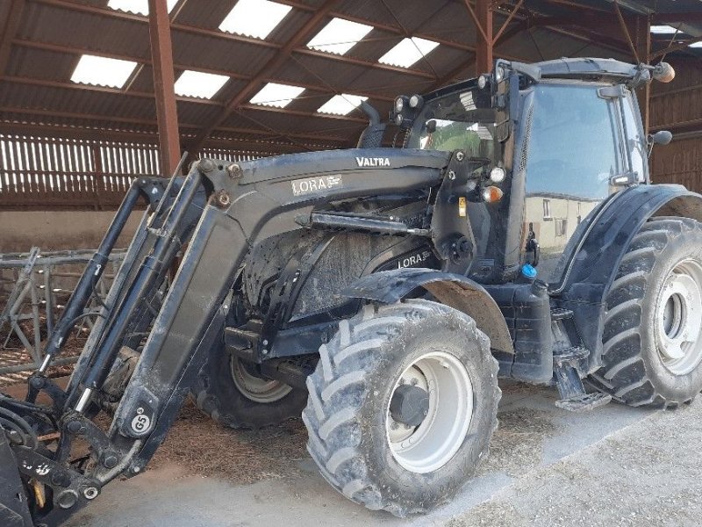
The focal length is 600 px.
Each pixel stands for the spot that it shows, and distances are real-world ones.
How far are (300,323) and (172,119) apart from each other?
443 cm

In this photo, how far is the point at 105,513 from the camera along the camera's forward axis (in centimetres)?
316

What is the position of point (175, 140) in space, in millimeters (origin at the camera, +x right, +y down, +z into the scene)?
(-2118, -1481, 7211)

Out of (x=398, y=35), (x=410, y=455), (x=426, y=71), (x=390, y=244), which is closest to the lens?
(x=410, y=455)

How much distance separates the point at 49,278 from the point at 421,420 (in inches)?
197

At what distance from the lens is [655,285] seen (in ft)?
13.5

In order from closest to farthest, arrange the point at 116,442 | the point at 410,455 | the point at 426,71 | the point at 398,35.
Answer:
the point at 116,442
the point at 410,455
the point at 398,35
the point at 426,71

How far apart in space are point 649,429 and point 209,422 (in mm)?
3191

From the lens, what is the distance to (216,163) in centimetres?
290

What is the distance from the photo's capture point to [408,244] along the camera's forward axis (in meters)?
3.93

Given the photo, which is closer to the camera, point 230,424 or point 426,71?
point 230,424

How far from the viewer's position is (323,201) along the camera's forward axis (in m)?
3.39

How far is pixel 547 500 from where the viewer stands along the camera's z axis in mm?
3164

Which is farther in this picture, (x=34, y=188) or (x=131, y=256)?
(x=34, y=188)

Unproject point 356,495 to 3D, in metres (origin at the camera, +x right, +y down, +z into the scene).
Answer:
(0.03, 1.11, 2.84)

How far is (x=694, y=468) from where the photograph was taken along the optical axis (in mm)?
3486

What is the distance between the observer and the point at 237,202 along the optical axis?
9.75 feet

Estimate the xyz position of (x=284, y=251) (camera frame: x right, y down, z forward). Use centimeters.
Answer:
(-42, -7, 375)

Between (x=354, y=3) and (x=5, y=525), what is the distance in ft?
43.1

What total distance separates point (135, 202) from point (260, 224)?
100 centimetres

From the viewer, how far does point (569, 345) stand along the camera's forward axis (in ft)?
13.3

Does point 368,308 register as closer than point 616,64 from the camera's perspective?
Yes

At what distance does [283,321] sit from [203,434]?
1.32 metres
